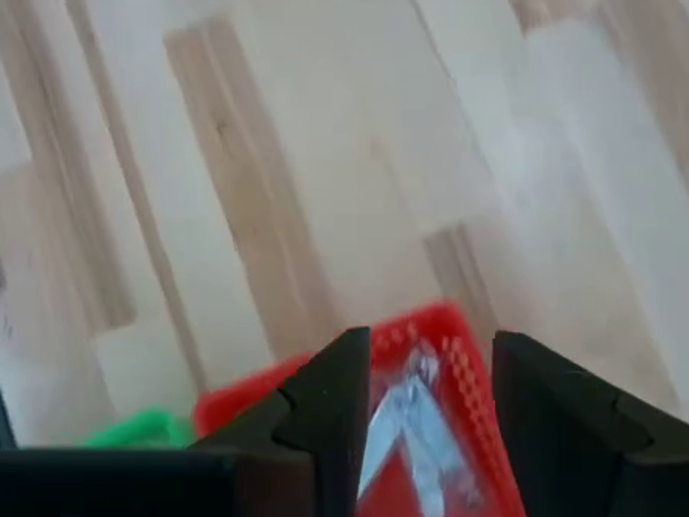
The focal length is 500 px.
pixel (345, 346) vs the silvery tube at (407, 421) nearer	pixel (345, 346)
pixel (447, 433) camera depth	238 millimetres
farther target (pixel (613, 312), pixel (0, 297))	pixel (0, 297)
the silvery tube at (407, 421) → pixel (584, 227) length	129 millimetres
